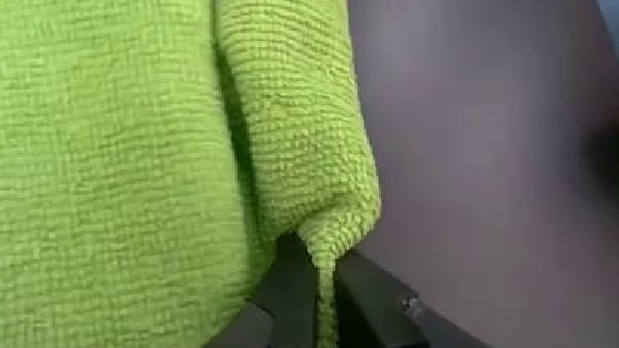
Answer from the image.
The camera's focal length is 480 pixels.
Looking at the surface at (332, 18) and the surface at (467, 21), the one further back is the surface at (467, 21).
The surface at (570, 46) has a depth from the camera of 8.8 inches.
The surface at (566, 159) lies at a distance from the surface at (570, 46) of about 2.5 inches.
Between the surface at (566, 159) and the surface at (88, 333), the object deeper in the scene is the surface at (566, 159).
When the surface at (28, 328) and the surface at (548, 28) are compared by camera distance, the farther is the surface at (548, 28).
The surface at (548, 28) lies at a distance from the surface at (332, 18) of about 5.6 inches.
